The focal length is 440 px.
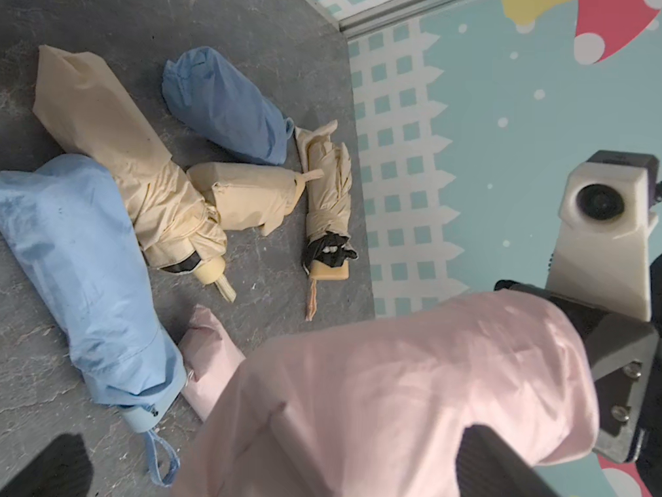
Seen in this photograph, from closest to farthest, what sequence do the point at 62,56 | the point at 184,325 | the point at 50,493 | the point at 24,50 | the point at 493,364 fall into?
the point at 50,493 → the point at 493,364 → the point at 62,56 → the point at 24,50 → the point at 184,325

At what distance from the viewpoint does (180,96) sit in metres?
0.362

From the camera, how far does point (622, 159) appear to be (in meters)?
0.250

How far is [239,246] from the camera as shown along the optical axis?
463 mm

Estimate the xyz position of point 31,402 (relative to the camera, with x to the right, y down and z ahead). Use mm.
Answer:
(-185, 89, 254)

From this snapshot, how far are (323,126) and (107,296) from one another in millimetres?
437

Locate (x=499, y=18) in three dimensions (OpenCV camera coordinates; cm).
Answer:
(27.8, -36.6, 76.1)

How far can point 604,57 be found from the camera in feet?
2.320

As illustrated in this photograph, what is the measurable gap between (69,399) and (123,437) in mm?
56

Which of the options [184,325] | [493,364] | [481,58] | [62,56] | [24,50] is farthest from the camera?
[481,58]

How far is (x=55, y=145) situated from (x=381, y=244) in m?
0.652

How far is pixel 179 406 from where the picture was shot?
369 mm

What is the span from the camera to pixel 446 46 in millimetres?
797

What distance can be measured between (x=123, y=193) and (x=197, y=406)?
169 mm

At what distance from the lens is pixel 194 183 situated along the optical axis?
0.375 m

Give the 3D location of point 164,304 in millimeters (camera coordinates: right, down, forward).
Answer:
(-141, 44, 358)

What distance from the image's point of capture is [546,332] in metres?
0.178

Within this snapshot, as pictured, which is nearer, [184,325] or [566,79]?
[184,325]

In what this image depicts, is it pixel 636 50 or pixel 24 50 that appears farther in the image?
pixel 636 50

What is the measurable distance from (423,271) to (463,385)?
696 millimetres

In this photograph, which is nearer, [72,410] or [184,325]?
[72,410]

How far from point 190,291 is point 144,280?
0.107 metres

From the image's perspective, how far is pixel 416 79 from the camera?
82.0 cm
